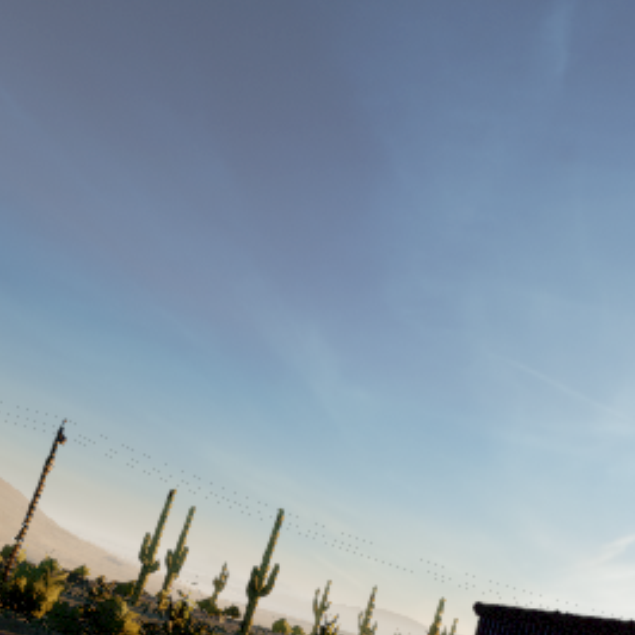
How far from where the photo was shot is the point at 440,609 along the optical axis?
58.8 m

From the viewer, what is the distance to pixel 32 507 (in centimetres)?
3157

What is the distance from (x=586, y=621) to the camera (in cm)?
956

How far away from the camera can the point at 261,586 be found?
52.7 meters

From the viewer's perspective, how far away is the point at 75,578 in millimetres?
65111
